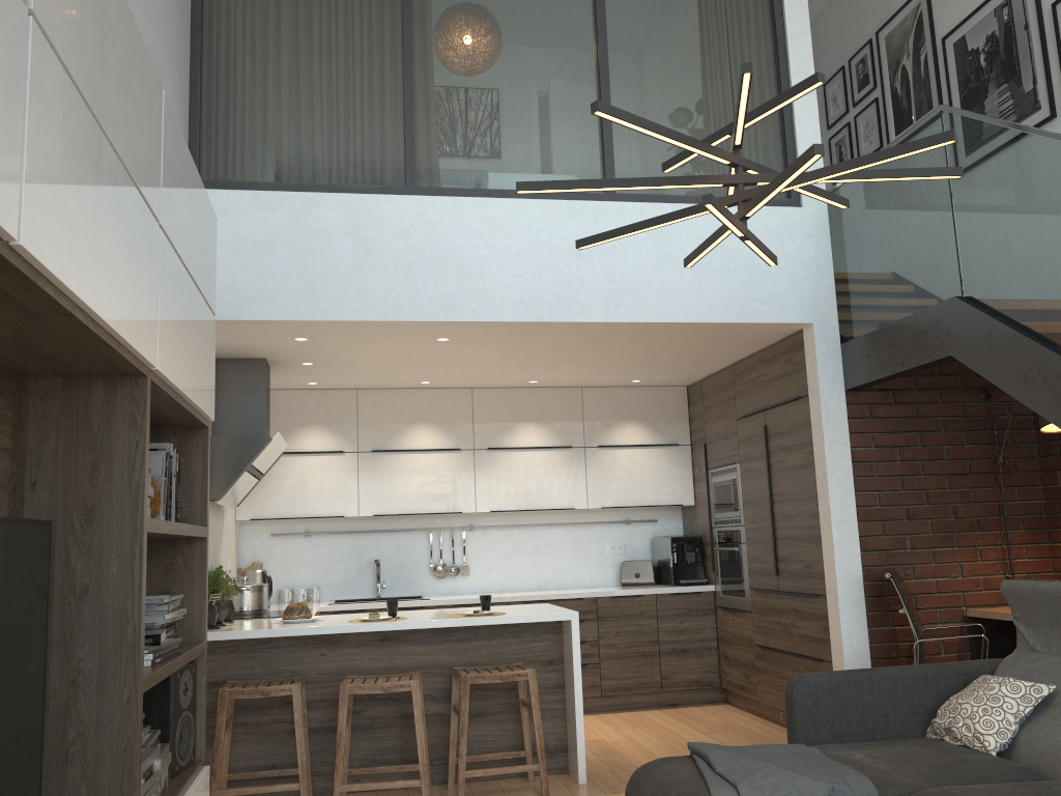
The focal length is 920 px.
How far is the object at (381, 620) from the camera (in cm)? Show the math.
Opposite edges: (349, 621), (406, 619)
Physical size ≈ 29.6 cm
Apparent size = √((406 - 349)² + (621 - 619)²) = 57 px
Depth = focal length · physical size / apparent size = 920 · 29.6 / 57 = 477.8 cm
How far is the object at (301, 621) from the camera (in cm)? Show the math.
Opposite edges: (273, 622), (323, 619)
Physical size ≈ 26.5 cm
Apparent size = √((323 - 273)² + (622 - 619)²) = 50 px
Depth = focal length · physical size / apparent size = 920 · 26.5 / 50 = 487.6 cm
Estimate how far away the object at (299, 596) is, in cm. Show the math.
Opposite edges: (278, 598), (319, 595)
Physical size ≈ 30.3 cm
Apparent size = √((319 - 278)² + (598 - 595)²) = 41 px
Depth = focal length · physical size / apparent size = 920 · 30.3 / 41 = 679.9 cm
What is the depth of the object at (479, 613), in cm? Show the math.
Opposite edges: (462, 614), (499, 613)
Physical size ≈ 19.1 cm
Apparent size = √((499 - 462)² + (614 - 613)²) = 37 px
Depth = focal length · physical size / apparent size = 920 · 19.1 / 37 = 474.9 cm
